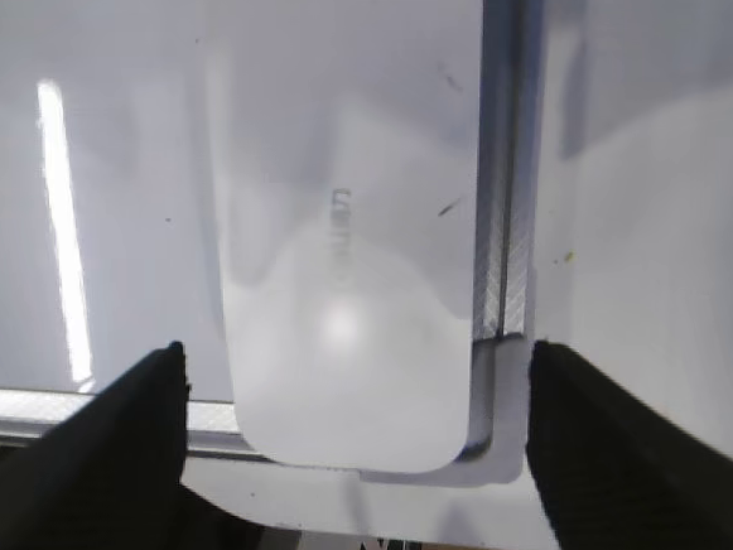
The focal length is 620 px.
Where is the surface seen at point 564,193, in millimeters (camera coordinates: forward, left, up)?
(181, -58, 24)

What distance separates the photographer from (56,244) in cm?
19.6

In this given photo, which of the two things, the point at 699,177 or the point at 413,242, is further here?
the point at 699,177

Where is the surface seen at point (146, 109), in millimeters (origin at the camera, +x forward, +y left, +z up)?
(179, 64, 48)

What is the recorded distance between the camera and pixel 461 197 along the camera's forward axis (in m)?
0.143

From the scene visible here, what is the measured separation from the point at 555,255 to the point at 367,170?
0.241ft

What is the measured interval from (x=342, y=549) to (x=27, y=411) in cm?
12.3

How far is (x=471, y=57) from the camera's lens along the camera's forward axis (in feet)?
0.448

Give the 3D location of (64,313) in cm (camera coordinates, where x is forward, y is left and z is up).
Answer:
(20.2, 9.8, -1.2)

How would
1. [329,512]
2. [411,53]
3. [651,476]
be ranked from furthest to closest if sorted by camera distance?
[329,512] > [411,53] > [651,476]

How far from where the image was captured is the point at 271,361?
16.4 centimetres

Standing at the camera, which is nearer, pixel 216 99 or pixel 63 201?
pixel 216 99

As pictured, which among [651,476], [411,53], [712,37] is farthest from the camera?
[712,37]

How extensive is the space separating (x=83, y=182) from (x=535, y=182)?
0.135m

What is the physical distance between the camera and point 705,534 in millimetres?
67

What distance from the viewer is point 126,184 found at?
0.613 feet

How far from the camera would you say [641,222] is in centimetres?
18.1

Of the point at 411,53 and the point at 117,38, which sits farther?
the point at 117,38

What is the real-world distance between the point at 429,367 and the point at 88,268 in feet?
0.374

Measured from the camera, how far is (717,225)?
17.9 centimetres

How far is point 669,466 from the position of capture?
0.077 meters

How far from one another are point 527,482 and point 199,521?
0.119m

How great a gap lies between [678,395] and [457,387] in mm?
82
